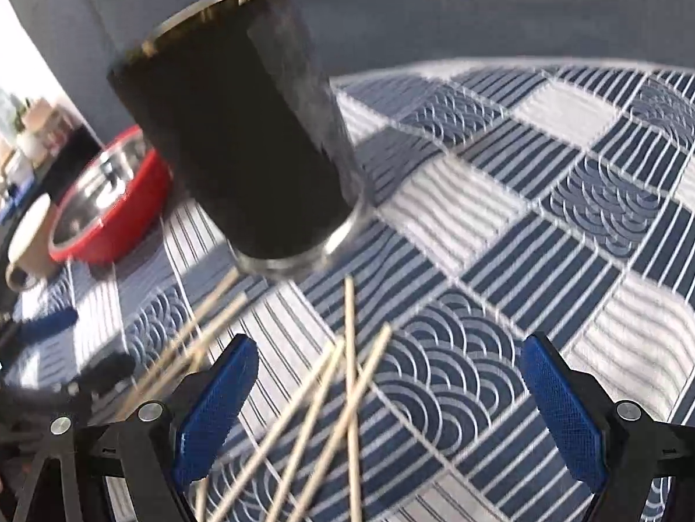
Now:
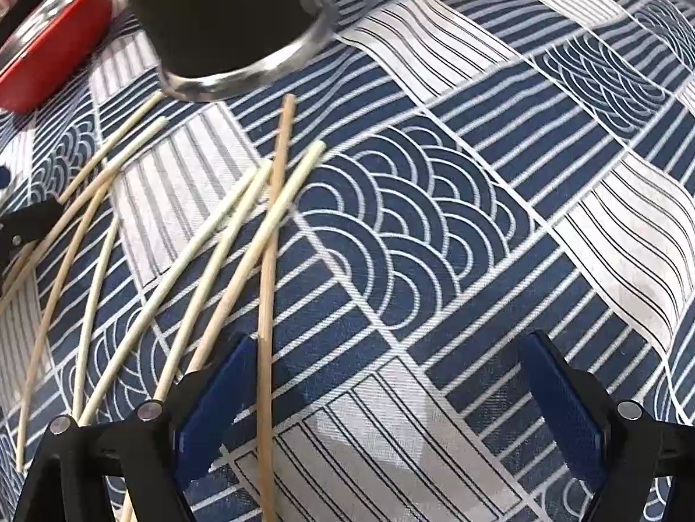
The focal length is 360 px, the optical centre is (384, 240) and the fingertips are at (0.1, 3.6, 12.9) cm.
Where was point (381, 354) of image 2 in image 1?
[438, 471]
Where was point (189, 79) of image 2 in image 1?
[258, 259]
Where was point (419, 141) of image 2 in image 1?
[454, 311]
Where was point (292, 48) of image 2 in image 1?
[342, 234]
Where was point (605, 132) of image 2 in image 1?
[604, 261]
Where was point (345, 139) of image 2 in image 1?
[397, 316]
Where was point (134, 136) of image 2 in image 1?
[222, 309]
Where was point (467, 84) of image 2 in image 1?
[486, 248]
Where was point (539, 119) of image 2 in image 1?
[548, 267]
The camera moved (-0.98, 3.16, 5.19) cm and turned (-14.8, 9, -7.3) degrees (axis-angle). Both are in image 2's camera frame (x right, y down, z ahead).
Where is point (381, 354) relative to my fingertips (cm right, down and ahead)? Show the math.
Match in image 1: (438, 471)
Lens distortion: too large to triangulate
Depth ≈ 11.7 cm
Right of the camera = (x − centre x) × depth / focal length = (381 − 384) × 11.7 / 360 = -0.1 cm
Down from the camera = (y − centre y) × depth / focal length = (354 − 240) × 11.7 / 360 = 3.7 cm
From the fingertips = (right, down, depth) − fingertips = (-0.1, 3.7, 11.7) − (0.1, 3.6, 12.9) = (-0.2, 0.1, -1.2) cm
Would the fingertips close on that exact spot? yes
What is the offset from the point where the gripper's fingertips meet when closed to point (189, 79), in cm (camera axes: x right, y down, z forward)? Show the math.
Match in image 1: (258, 259)
Lens distortion: too large to triangulate
Depth ≈ 15.8 cm
Right of the camera ≈ -10.4 cm
Down from the camera ≈ -8.7 cm
From the fingertips = (right, down, depth) − fingertips = (-10.4, -8.7, 15.8) − (0.1, 3.6, 12.9) = (-10.5, -12.3, 2.9) cm
Would the fingertips close on that exact spot? no
